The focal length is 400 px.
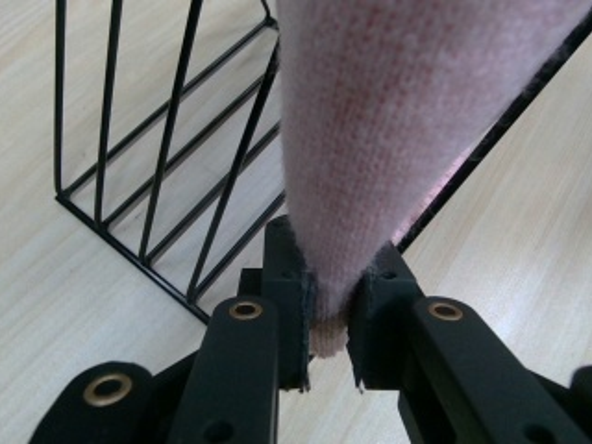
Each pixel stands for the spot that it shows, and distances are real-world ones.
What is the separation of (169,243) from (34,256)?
7.0cm

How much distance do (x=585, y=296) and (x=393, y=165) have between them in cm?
23.7

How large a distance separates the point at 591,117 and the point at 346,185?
12.22 inches

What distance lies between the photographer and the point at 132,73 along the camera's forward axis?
262 mm

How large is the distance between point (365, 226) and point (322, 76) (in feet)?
0.090

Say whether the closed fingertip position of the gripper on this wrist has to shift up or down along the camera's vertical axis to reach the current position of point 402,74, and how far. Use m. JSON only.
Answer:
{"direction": "up", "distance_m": 0.026}

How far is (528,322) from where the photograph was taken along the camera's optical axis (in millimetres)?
224

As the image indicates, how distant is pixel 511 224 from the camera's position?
0.814 feet

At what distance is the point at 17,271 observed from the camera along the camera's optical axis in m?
0.203

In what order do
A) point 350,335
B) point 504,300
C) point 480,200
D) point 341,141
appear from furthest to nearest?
point 480,200 → point 504,300 → point 350,335 → point 341,141

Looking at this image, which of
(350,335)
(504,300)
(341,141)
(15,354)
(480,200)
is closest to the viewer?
(341,141)

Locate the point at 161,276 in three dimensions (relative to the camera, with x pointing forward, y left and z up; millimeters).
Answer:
(209, 71, -29)

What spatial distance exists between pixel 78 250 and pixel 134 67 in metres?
0.130

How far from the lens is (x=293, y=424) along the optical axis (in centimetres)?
19.1

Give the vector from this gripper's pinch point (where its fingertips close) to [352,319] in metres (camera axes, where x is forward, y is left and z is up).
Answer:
(-0.025, -0.006, -0.014)

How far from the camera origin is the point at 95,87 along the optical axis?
0.255 meters

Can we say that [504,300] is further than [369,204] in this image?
Yes

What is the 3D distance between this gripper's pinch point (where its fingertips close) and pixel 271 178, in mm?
133

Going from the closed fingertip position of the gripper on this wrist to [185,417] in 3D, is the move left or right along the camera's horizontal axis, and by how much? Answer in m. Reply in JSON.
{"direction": "left", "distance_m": 0.020}

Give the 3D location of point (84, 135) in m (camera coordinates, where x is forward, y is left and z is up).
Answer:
(0.239, 0.129, 0.052)

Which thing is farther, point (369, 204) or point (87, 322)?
point (87, 322)

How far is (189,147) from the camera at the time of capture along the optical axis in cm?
24.1

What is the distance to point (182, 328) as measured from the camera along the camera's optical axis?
0.660 ft

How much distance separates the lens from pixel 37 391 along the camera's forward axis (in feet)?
0.598

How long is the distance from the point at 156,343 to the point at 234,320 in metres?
0.146

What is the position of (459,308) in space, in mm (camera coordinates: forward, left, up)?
(75, -30, -16)

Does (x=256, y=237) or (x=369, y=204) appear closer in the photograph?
(x=369, y=204)
